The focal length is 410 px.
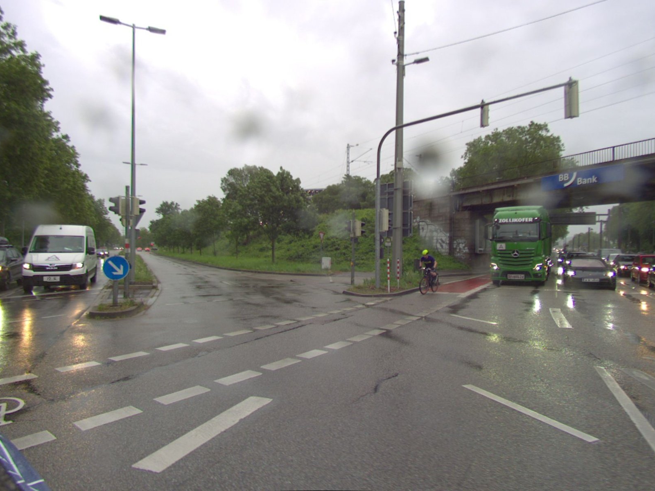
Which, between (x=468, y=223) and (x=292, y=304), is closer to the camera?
(x=292, y=304)

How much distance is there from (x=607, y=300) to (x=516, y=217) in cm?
698

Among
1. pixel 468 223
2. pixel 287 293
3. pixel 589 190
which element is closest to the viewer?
pixel 287 293

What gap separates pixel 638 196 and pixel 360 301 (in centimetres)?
2782

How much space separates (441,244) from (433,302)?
24.0 metres

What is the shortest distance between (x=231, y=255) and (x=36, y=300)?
160 feet

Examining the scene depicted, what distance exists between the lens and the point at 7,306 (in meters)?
11.4

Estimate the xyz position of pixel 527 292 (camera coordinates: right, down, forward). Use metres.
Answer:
(7.92, 1.82, 16.25)

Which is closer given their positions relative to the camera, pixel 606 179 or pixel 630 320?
pixel 630 320

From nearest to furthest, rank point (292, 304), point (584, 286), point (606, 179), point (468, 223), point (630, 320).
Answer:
point (630, 320) < point (292, 304) < point (584, 286) < point (606, 179) < point (468, 223)

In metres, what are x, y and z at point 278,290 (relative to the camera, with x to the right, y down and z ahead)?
(-2.06, 1.83, 17.16)

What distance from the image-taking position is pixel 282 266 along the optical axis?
32.5 meters

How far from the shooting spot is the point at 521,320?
9423 millimetres

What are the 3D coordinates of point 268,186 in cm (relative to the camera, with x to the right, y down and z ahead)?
(-520, -506, 3597)

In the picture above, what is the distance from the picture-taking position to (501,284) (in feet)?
64.8

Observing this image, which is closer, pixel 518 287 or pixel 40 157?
pixel 518 287

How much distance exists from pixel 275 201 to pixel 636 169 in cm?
2487

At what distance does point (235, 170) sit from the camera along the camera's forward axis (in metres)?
69.6

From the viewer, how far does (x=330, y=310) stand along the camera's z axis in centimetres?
1068

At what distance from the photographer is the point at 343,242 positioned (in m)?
39.0

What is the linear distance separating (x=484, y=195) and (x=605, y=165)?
10.1 metres

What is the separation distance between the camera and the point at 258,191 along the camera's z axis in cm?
3496

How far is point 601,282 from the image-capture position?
689 inches
